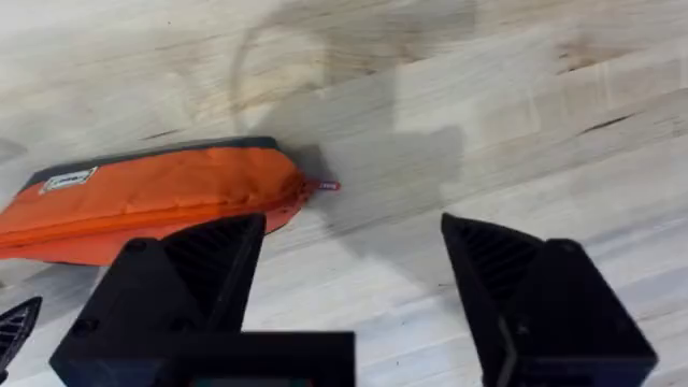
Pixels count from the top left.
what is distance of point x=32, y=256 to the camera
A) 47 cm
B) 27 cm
B
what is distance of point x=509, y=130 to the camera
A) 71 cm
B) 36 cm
B
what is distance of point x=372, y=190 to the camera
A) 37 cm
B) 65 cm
A
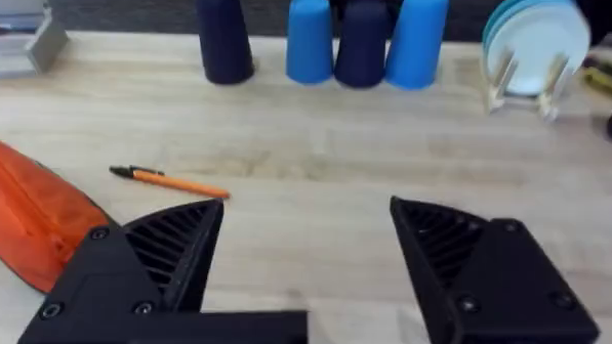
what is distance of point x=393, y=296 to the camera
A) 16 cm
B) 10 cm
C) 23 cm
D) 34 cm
D
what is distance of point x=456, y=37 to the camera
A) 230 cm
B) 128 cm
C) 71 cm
A
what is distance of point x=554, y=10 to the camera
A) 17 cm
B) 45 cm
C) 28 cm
B
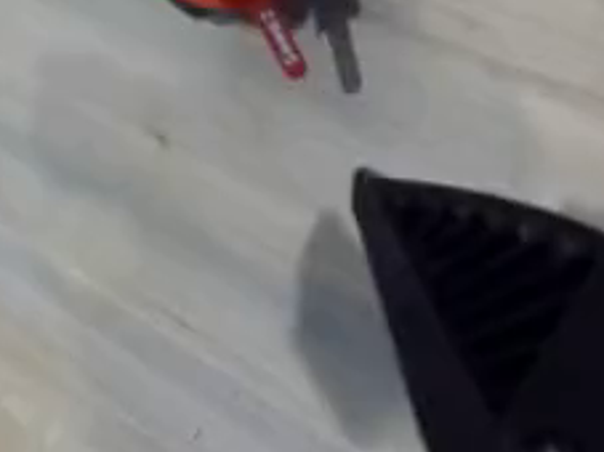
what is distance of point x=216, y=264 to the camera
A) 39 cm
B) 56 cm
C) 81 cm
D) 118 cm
A
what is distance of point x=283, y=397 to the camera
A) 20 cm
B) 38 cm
B
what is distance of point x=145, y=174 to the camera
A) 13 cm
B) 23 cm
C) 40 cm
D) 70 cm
C
